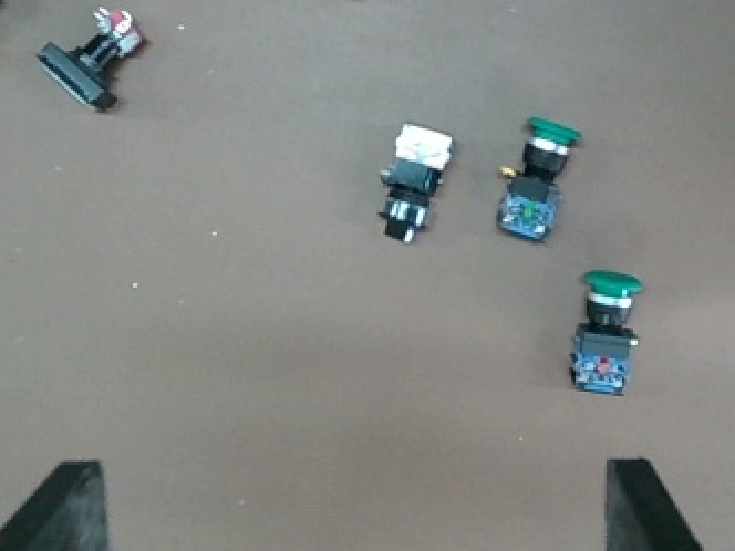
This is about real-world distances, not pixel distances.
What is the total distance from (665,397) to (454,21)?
296mm

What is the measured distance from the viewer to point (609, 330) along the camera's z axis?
0.57 metres

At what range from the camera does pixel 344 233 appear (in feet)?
1.96

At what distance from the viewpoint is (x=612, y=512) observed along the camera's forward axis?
5.87 inches

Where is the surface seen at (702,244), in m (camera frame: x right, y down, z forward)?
(0.229, -0.021, 0.574)

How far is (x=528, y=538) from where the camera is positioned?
61.4 cm

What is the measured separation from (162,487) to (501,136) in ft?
1.13

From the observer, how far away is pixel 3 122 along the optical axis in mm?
610

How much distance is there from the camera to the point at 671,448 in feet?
1.95

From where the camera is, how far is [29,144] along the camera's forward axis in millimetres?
610

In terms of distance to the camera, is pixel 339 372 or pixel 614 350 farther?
pixel 339 372

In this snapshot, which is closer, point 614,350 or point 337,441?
point 614,350

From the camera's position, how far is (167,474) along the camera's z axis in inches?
24.92

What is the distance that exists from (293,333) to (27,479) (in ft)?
0.72

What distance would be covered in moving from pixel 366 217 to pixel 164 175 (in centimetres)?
14.4

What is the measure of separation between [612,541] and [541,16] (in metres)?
0.48

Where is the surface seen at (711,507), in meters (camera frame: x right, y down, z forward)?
(0.238, 0.160, 0.598)

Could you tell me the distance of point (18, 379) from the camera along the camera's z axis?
0.63 m

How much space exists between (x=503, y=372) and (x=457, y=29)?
0.24 m

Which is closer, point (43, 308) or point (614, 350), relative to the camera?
point (614, 350)

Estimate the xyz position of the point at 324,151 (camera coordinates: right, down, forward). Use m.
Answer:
(-0.029, -0.087, 0.591)
